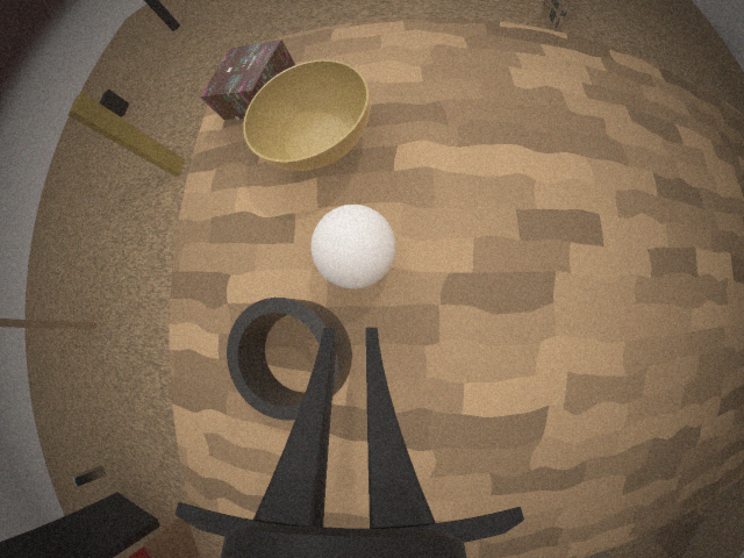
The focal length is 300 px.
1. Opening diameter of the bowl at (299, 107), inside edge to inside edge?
0.120 meters
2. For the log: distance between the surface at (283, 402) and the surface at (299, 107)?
0.300 meters
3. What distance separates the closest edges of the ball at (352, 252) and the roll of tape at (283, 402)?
0.025 meters
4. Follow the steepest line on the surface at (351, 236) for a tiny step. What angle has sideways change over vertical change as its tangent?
80°
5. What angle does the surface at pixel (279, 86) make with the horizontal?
81°
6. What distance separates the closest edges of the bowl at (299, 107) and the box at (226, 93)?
0.009 meters
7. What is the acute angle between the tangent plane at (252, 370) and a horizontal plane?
90°
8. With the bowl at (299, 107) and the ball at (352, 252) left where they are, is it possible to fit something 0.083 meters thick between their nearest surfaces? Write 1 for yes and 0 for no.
0
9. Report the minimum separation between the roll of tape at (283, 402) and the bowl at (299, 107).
0.112 meters
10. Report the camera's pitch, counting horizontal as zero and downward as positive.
79°
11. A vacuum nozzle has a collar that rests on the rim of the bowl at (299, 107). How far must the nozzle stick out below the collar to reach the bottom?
0.050 meters
